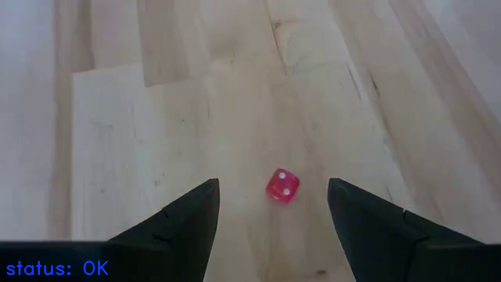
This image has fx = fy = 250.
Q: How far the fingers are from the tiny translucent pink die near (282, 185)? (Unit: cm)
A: roughly 2.1 cm
